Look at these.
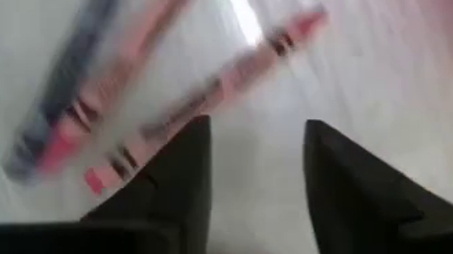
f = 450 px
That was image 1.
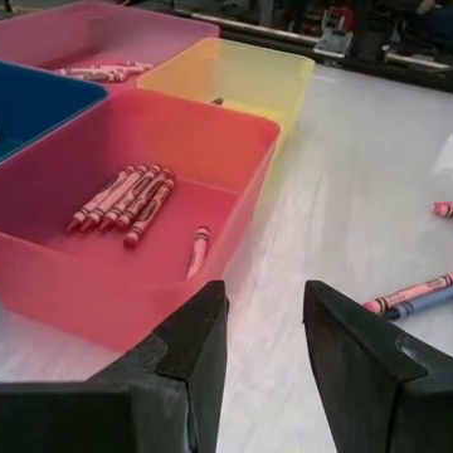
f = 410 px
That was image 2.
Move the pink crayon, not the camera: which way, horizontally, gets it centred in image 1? right
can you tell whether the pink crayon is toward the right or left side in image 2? right
